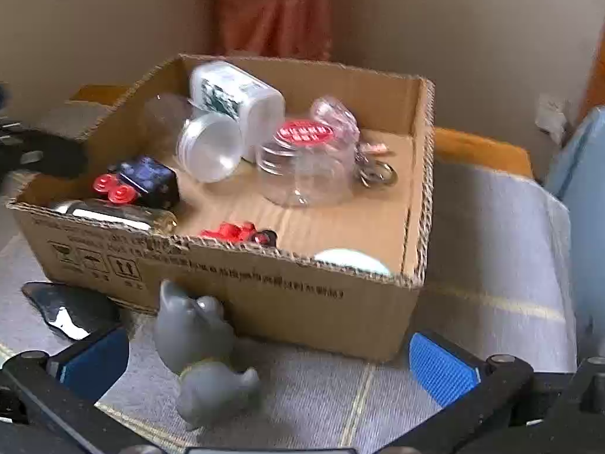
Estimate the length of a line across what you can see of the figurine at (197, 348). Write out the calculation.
Physical size ≈ 4.1 cm
Edge pixels: (162, 360), (235, 336)
Apparent size = sqrt((235 - 162)^2 + (360 - 336)^2) = 77 px
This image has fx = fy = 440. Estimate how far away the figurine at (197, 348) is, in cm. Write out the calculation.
Depth = focal length * physical size / apparent size = 440 * 4.1 / 77 = 23.4 cm
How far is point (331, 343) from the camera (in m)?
0.243
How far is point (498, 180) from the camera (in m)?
0.374
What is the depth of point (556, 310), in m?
0.270
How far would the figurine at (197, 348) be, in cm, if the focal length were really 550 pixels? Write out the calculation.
Depth = focal length * physical size / apparent size = 550 * 4.1 / 77 = 29.3 cm
